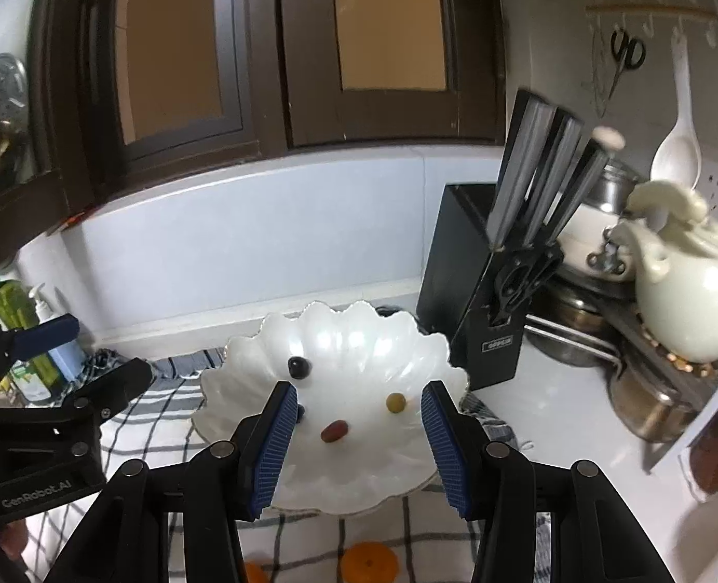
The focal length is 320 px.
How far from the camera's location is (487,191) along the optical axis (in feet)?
1.012

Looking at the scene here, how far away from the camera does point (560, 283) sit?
1.164ft

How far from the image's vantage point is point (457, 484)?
0.230 feet

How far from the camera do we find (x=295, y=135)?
411mm

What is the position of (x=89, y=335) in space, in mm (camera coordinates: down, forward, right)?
(74, 416, -481)

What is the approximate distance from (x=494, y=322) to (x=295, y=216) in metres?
0.281

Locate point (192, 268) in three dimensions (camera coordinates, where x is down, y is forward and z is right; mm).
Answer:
(-34, 413, -238)

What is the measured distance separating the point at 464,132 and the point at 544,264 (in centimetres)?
31.3

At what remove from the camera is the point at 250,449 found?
0.076 metres

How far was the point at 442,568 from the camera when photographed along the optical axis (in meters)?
0.192

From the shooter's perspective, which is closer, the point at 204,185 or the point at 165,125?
the point at 204,185

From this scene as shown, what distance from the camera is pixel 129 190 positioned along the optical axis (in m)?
0.395

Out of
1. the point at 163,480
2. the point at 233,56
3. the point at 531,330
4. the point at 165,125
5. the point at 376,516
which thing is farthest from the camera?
the point at 165,125

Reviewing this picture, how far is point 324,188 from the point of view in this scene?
0.401 m

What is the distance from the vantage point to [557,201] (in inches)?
9.79

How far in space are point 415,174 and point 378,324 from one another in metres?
0.210

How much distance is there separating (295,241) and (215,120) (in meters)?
0.268

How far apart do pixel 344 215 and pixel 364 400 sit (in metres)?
0.241

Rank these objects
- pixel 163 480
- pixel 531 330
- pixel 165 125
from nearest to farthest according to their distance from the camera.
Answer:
pixel 163 480, pixel 531 330, pixel 165 125

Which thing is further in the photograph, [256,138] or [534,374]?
[256,138]

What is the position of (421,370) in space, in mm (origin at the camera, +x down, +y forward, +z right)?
(92, 363, 73)

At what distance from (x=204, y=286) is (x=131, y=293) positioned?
5.04 inches
